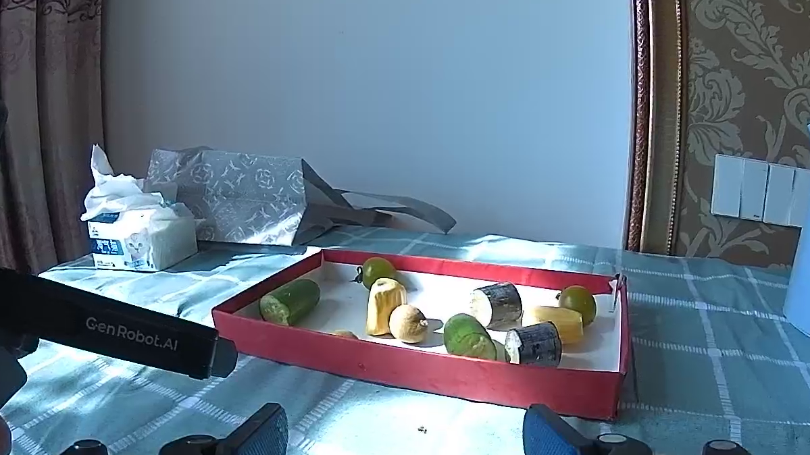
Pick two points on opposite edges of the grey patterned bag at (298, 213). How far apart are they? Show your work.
Actual size ≈ 10.7 cm
Opposite edges: (295, 245), (305, 162)
Size in the image = √((305 − 295)² + (245 − 162)²) = 84 px
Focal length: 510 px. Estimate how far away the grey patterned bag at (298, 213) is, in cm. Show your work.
Depth = focal length × actual size ÷ size in the image = 510 × 10.7 ÷ 84 = 65.0 cm
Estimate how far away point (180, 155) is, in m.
0.685
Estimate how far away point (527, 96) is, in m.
0.765
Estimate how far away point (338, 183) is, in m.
0.948
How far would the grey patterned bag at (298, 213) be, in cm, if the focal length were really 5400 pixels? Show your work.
Depth = focal length × actual size ÷ size in the image = 5400 × 10.7 ÷ 84 = 687.9 cm
